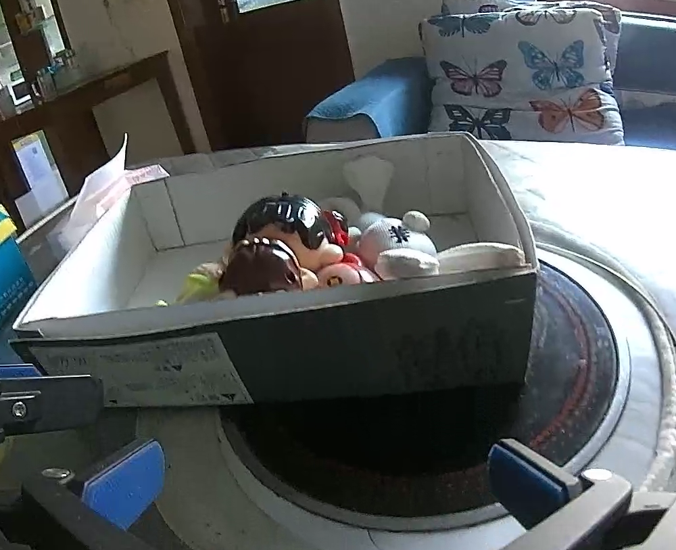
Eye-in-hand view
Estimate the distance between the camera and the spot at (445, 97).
4.9ft
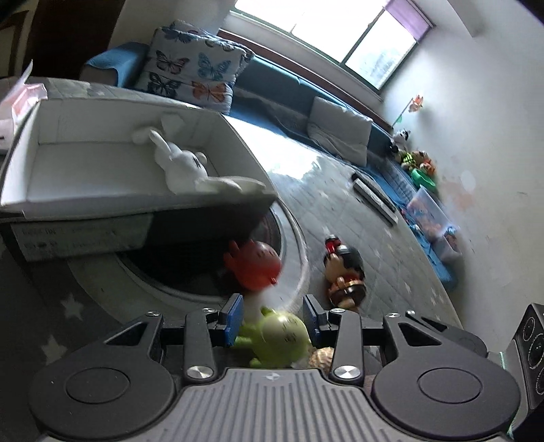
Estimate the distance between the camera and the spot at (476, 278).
4.9ft
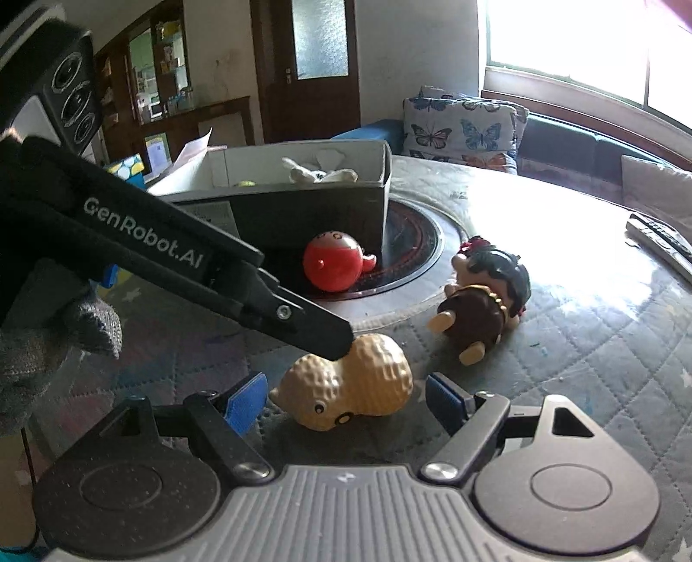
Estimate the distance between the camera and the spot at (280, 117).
7.5ft
